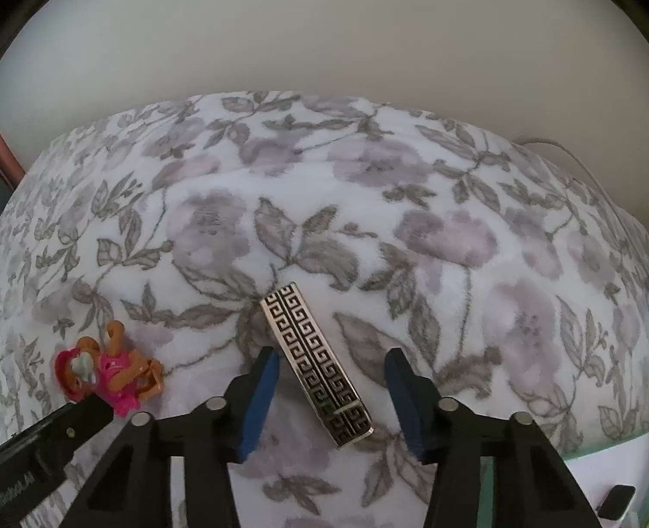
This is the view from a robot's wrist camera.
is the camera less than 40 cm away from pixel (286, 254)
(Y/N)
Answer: Y
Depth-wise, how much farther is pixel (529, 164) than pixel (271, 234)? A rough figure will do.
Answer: 4 cm more distance.
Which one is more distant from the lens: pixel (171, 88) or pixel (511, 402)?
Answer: That's pixel (171, 88).
